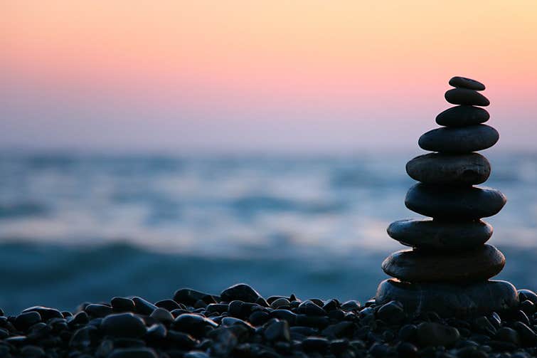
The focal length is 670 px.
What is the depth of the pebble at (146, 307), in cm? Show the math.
Edges: (132, 297), (156, 309)
True span ≈ 16.5 cm
Apparent span = √((156 - 132)² + (309 - 297)²) = 27 px
Depth = focal length · true span / apparent span = 670 · 16.5 / 27 = 409.4 cm
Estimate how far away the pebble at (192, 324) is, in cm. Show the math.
Edges: (175, 317), (212, 330)
True span ≈ 21.6 cm
Apparent span = √((212 - 175)² + (330 - 317)²) = 39 px
Depth = focal length · true span / apparent span = 670 · 21.6 / 39 = 371.1 cm
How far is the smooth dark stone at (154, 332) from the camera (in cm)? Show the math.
Edges: (145, 332), (167, 332)
True span ≈ 11.2 cm
Apparent span = 167 - 145 = 22 px
Depth = focal length · true span / apparent span = 670 · 11.2 / 22 = 341.1 cm
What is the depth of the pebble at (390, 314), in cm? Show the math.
Edges: (375, 314), (405, 314)
True span ≈ 18.1 cm
Apparent span = 405 - 375 = 30 px
Depth = focal length · true span / apparent span = 670 · 18.1 / 30 = 404.2 cm
